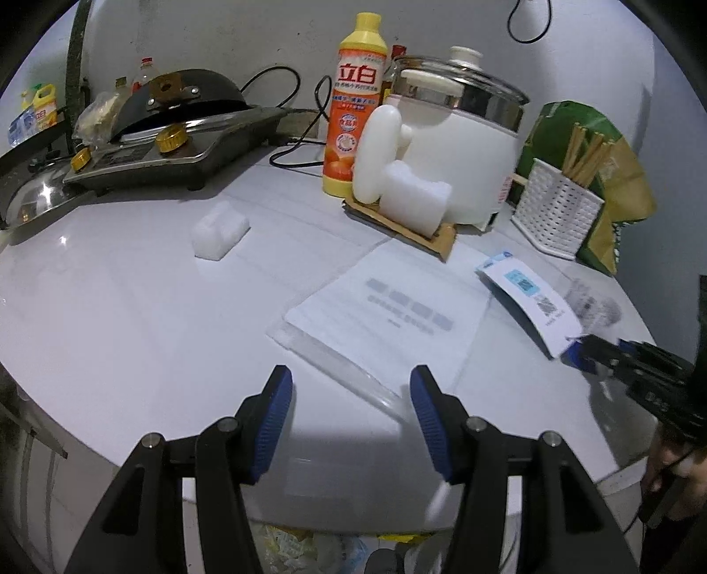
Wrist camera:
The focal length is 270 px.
Could you tell me how far apart the white electric cooker located at (x=459, y=146) and the white foam block located at (x=219, y=230) really are?
=> about 233mm
Which one is more in the foreground, the printed sheet located at (x=389, y=318) or the white electric cooker located at (x=459, y=146)?
=> the printed sheet
am i right that the white chopstick basket located at (x=556, y=207) is further from camera than the white foam block located at (x=219, y=230)
=> yep
Which has the larger depth value, the yellow detergent bottle located at (x=353, y=105) or point (x=518, y=421)?
=> the yellow detergent bottle located at (x=353, y=105)
For the log: distance between the printed sheet located at (x=389, y=318) and the white chopstick basket located at (x=556, y=207)?
=> about 295mm
Which one is farther, camera-wise: point (x=254, y=304) or point (x=290, y=126)?
=> point (x=290, y=126)
